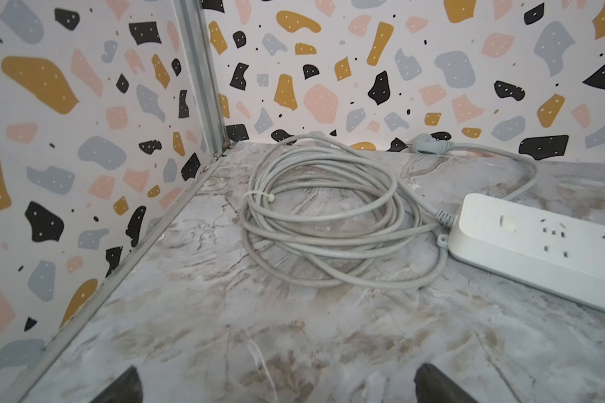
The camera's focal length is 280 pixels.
Is the white power strip less than 100 millimeters from the gripper's fingertips?
1. Yes 2. No
2
